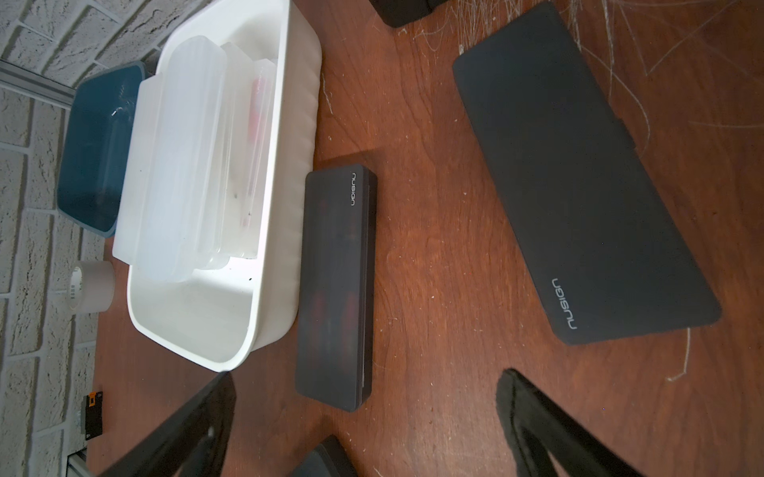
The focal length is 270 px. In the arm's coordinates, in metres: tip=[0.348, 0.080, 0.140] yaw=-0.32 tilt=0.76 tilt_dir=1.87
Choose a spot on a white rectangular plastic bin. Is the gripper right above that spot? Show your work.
White rectangular plastic bin: pixel (216, 315)
Where the gripper would land: (449, 325)
Error right in the picture ≈ -0.280 m
Error up in the picture ≈ -0.015 m (as if seen from straight overhead; perspective puts the point's pixel above the landing spot)
Picture right, in the arm's axes = (cos(yaw), sin(yaw)) = (cos(-0.32), sin(-0.32)) = (0.949, -0.315)
Picture up, in the arm's axes = (-sin(yaw), cos(yaw)) = (0.315, 0.949)
Move = error right · picture right + error up · picture up = -0.280 · (0.949, -0.315) + (-0.015) · (0.315, 0.949) = (-0.270, 0.074) m
Target = tip + move = (0.348, 0.080) + (-0.270, 0.074) = (0.078, 0.154) m
Distance to move = √((-0.270)² + 0.074²) = 0.280 m
Lined up (within 0.02 m)? 0.280 ≥ 0.02, so no
